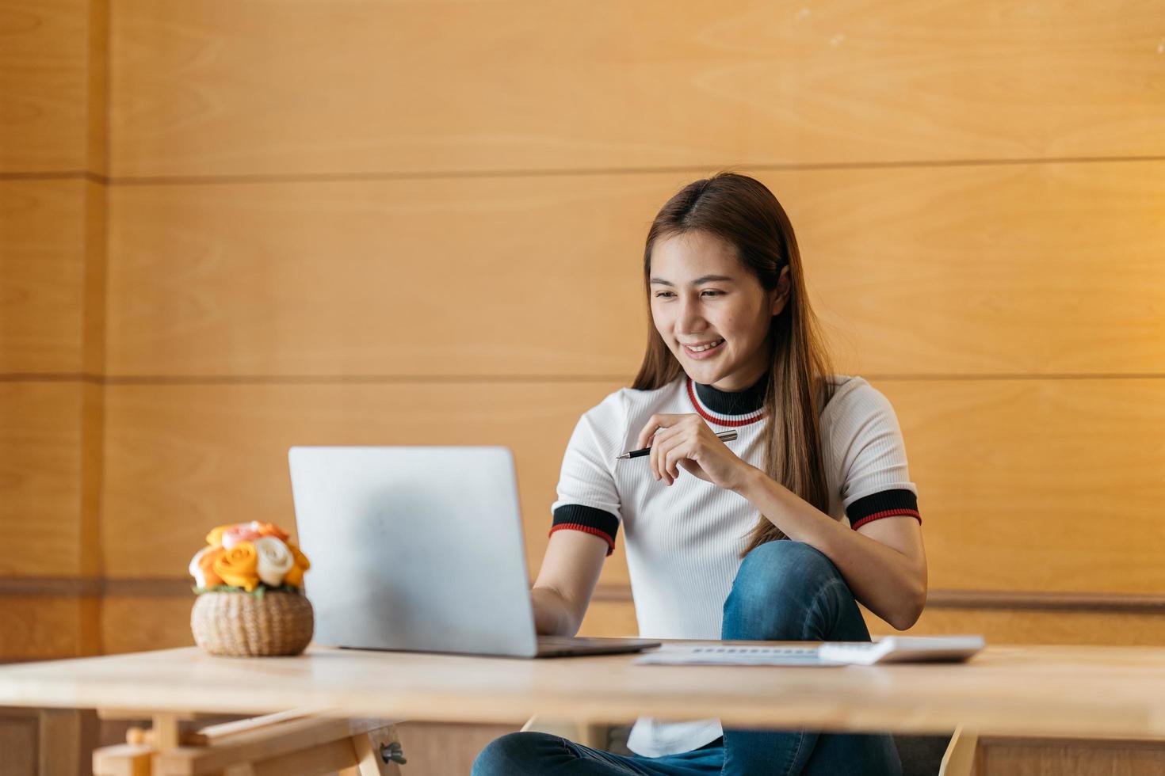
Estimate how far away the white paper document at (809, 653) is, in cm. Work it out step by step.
Edges: (635, 659), (983, 648)
Actual size ≈ 32.4 cm
Size in pixels = √((983 - 635)² + (659 - 648)²) = 348 px
Focal length ≈ 2880 px
Distance from the camera = focal length · actual size / size in pixels = 2880 · 32.4 / 348 = 268.1 cm
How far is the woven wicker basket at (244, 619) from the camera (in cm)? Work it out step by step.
Edges: (190, 625), (313, 622)
Actual size ≈ 11.8 cm
Size in pixels = √((313 - 190)² + (625 - 622)²) = 123 px
Distance from the camera = focal length · actual size / size in pixels = 2880 · 11.8 / 123 = 276.3 cm
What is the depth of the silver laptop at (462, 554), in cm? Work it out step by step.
Edges: (315, 642), (654, 642)
Actual size ≈ 32.7 cm
Size in pixels = 654 - 315 = 339 px
Distance from the camera = focal length · actual size / size in pixels = 2880 · 32.7 / 339 = 277.8 cm
